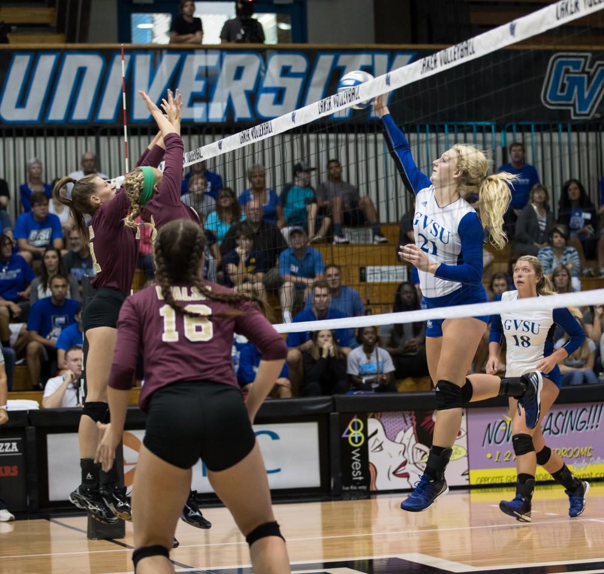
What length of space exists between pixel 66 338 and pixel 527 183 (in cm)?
595

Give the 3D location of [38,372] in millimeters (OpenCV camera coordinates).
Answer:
(-2813, 915, 10547)

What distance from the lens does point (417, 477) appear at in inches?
380

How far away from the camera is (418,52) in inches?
528

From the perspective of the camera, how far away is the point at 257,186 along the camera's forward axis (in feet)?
36.7

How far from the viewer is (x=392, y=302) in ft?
35.7

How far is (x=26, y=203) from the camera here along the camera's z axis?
12.4 metres

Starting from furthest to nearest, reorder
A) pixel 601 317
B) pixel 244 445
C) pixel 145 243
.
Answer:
pixel 601 317 → pixel 145 243 → pixel 244 445

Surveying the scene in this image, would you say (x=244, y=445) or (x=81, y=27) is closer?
(x=244, y=445)

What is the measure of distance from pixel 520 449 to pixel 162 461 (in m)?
4.50

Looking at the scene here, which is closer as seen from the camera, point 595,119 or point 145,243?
point 145,243

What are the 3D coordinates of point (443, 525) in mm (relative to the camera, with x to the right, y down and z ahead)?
(1071, 1811, 7504)

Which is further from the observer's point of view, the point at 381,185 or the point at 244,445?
the point at 381,185

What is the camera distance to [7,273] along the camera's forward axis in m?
11.3

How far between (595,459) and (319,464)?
286 centimetres

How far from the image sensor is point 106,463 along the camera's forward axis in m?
4.06

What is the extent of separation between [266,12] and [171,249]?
42.4 feet

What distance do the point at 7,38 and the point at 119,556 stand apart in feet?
28.4

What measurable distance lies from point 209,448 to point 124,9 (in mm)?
13243

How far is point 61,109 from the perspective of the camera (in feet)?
41.4

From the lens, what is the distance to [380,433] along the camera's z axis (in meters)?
9.61

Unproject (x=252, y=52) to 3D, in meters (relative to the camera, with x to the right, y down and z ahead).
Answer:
(-0.64, -3.07, 12.92)

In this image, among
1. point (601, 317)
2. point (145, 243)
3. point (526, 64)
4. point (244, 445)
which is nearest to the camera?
point (244, 445)
